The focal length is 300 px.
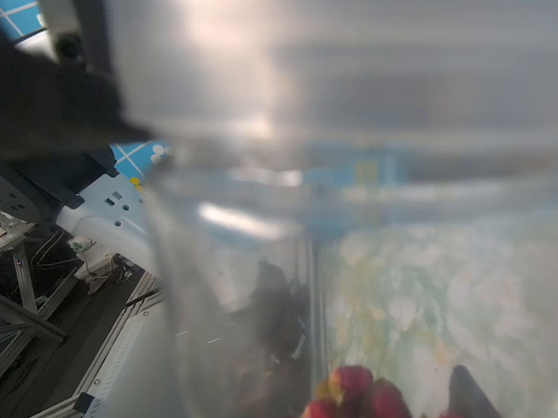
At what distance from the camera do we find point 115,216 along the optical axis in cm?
37.2

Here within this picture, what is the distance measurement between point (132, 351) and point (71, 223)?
0.501 m

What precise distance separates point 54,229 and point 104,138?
11.88 inches

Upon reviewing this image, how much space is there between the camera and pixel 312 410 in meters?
0.266

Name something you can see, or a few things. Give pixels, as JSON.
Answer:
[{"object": "clear jar", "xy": [376, 254]}]

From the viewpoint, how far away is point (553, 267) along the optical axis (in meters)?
0.305

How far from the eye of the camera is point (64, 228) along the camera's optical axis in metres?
0.355

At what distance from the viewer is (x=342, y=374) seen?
291 mm

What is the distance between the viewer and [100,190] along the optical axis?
1.215ft

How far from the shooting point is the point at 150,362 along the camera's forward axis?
0.691m

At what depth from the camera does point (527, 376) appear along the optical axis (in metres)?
0.267

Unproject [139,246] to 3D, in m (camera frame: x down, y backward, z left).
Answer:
(0.038, -0.380, 0.144)

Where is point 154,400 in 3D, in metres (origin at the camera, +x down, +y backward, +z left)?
(0.313, -0.600, 0.206)
